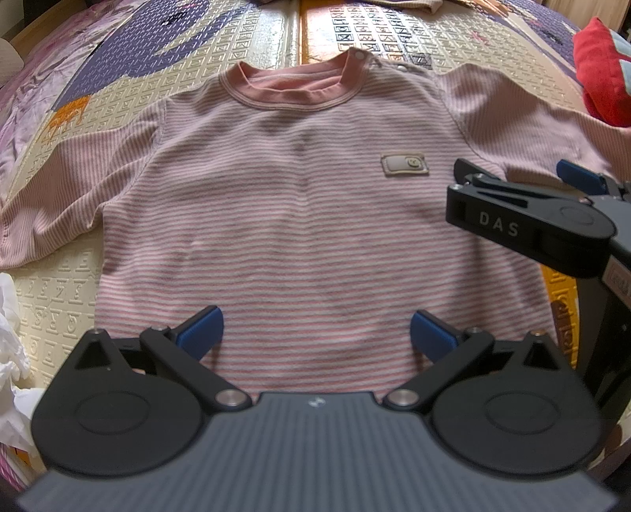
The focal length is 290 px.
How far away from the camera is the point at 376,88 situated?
0.718 ft

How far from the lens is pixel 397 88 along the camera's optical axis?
215 millimetres

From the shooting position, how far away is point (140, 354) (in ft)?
0.269

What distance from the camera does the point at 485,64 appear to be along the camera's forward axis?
0.823 feet

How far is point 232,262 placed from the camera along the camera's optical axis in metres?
0.166

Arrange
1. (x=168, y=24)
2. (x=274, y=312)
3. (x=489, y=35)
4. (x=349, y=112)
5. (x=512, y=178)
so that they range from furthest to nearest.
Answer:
(x=168, y=24) → (x=489, y=35) → (x=349, y=112) → (x=512, y=178) → (x=274, y=312)

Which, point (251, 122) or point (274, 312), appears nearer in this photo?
point (274, 312)

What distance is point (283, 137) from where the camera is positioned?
0.206 m

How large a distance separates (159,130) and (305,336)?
203 millimetres

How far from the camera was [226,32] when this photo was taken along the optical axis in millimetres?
297

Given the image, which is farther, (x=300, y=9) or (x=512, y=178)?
(x=300, y=9)

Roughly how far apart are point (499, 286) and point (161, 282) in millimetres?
206

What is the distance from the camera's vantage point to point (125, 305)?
6.11 inches

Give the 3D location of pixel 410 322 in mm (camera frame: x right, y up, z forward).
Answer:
(50, -41, 143)

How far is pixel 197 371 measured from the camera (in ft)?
0.221

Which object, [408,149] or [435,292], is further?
[408,149]

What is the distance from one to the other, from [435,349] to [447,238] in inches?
3.09

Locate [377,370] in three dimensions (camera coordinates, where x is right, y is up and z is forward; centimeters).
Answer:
(3.3, -6.6, 14.0)

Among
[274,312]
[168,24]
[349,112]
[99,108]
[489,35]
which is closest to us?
[274,312]

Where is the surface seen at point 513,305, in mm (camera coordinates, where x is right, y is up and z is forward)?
(120, -37, 145)

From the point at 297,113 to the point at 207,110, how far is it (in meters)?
0.079

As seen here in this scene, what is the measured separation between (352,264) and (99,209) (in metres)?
0.187

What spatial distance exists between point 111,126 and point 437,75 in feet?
1.086
